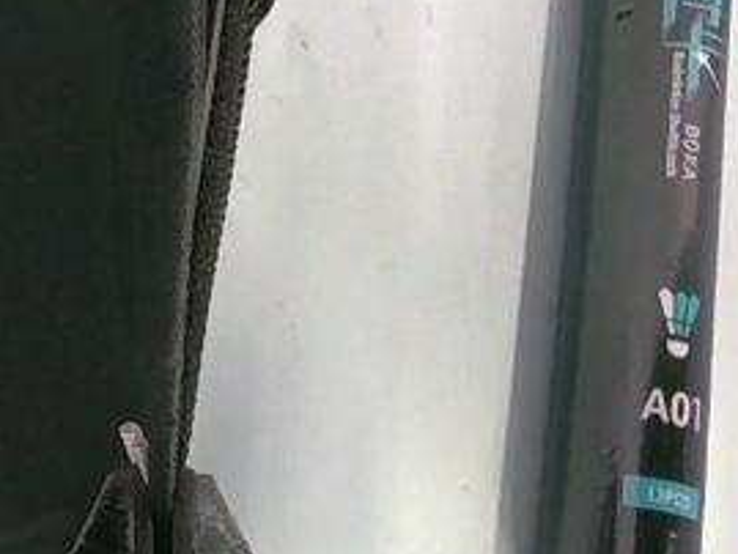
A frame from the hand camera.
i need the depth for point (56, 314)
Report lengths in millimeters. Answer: Roughly 163 mm.
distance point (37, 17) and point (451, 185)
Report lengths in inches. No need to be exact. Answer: It comes to 14 in.
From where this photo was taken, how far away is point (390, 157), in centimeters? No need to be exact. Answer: About 45 cm from the camera.
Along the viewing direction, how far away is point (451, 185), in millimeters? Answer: Approximately 481 mm.
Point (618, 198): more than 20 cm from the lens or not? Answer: yes
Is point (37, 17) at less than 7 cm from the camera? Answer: no
